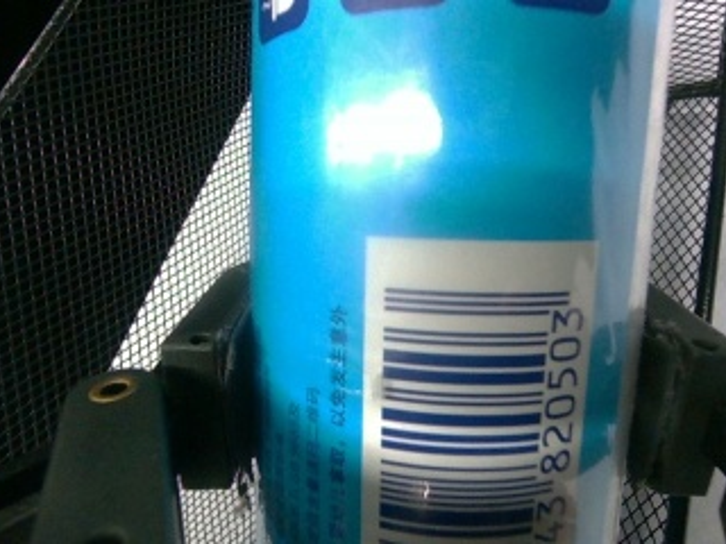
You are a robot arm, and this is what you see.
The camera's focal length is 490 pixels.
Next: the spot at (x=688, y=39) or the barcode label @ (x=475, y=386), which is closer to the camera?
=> barcode label @ (x=475, y=386)
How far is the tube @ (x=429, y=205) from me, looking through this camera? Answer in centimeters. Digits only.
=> 5.3
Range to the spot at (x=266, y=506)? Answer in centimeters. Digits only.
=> 7.5
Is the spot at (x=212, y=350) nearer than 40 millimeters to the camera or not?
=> nope
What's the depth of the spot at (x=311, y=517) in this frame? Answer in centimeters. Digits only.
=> 6.6
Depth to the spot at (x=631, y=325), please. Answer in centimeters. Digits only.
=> 6.4
